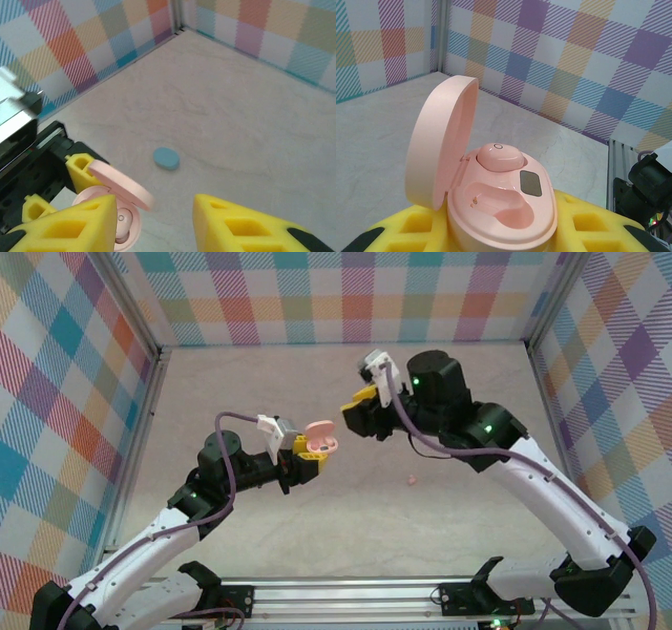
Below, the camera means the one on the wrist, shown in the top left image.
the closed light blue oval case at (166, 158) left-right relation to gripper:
Right.
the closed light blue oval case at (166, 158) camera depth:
48.5 centimetres.
